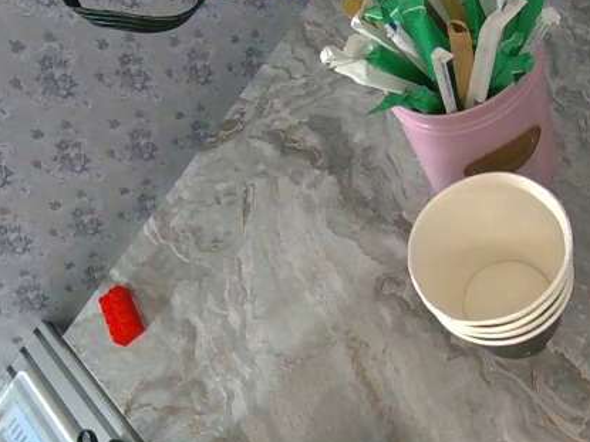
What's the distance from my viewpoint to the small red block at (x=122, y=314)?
61.5 cm
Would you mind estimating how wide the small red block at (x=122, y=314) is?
4.0 cm
